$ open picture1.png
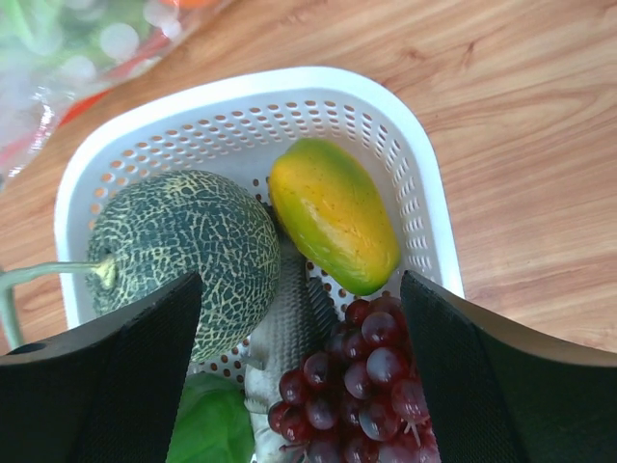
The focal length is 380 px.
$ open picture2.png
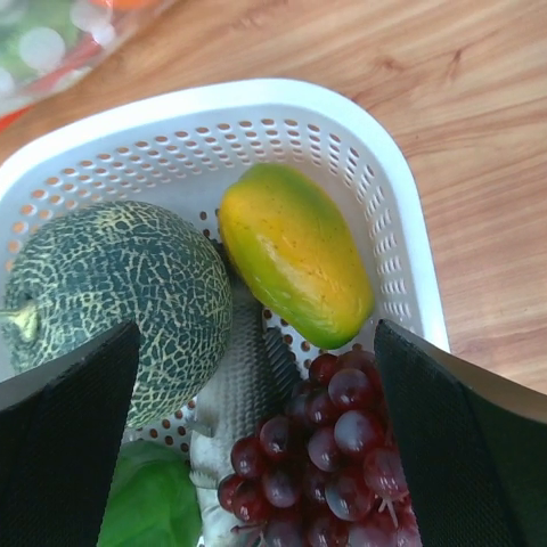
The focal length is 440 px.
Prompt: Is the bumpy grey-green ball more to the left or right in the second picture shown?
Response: left

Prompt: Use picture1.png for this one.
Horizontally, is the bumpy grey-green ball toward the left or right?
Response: left

